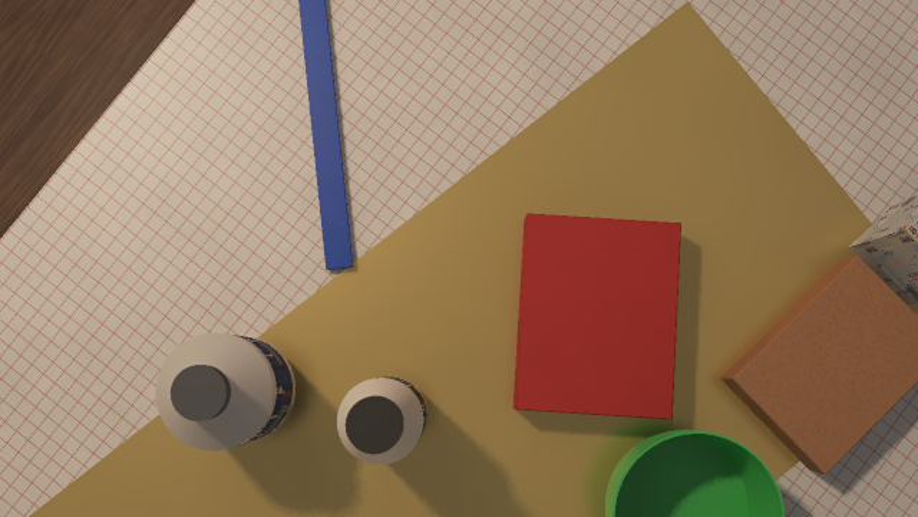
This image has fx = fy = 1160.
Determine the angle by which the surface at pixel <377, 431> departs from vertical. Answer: 90°.
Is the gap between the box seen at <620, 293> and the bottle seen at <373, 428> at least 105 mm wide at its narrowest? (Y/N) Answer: N.
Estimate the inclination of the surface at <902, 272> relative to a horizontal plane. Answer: 90°.
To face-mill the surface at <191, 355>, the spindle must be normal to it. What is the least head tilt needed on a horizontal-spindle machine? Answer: 37°.
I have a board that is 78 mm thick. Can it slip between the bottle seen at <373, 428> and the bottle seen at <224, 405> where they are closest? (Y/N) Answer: N.
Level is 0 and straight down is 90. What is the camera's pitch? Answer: 85°.
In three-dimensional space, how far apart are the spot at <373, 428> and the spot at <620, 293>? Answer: 204 mm.
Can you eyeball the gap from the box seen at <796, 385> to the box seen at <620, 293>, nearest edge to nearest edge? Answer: 36 mm.
